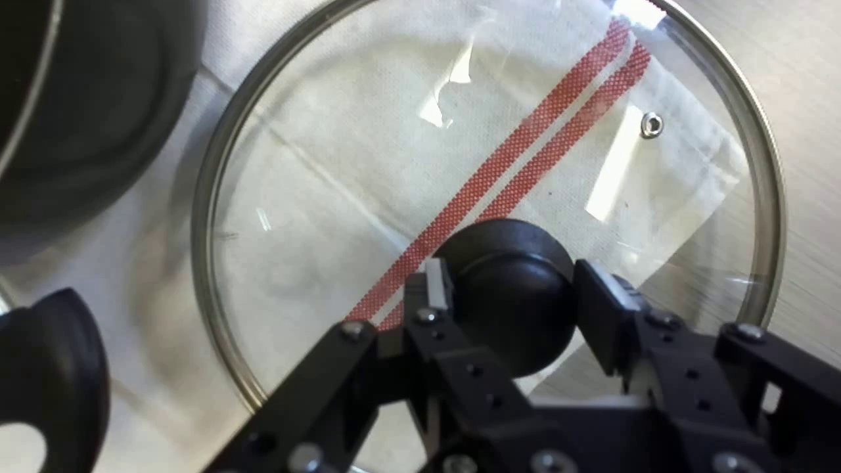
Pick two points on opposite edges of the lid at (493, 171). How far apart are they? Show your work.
Real span ≈ 23.6 cm
Endpoints: (193, 221), (767, 126)
Span in pixels = √((767 - 193)² + (221 - 126)²) = 582 px
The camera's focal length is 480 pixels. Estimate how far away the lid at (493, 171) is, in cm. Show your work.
Distance from the camera = focal length × real span / span in pixels = 480 × 23.6 / 582 = 19.5 cm
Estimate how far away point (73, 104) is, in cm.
12.3
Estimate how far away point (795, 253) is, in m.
0.226
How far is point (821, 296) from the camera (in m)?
0.230
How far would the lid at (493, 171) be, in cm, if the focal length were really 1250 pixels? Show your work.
Distance from the camera = focal length × real span / span in pixels = 1250 × 23.6 / 582 = 50.7 cm
